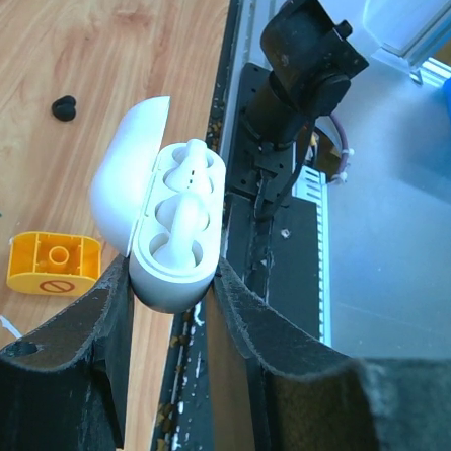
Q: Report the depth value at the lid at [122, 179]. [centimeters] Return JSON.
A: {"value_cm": 11}
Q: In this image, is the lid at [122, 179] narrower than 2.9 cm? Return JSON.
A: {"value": true}
